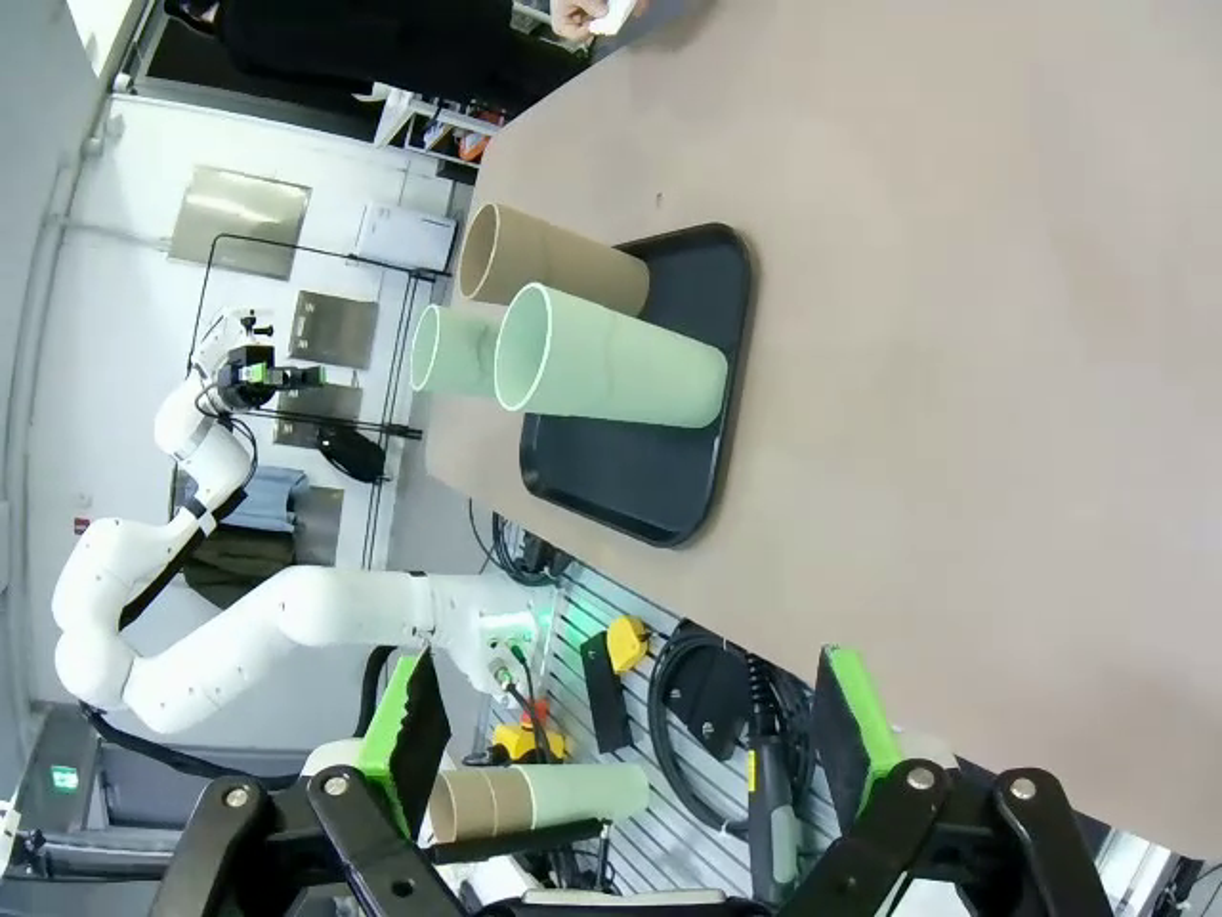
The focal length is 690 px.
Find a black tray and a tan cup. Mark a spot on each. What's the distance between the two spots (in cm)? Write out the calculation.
Black tray: at (642, 478), depth ≈ 59.7 cm
Tan cup: at (516, 249), depth ≈ 53.5 cm
Offset in the image plane ≈ 21.2 cm
Depth offset = 59.7 - 53.5 = 6.2 cm
Total distance = √(offset in the image plane² + depth offset²) = √(21.2² + 6.2²) = 22.1 cm
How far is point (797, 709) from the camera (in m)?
0.594
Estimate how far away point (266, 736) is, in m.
4.066
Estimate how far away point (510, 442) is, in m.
0.843
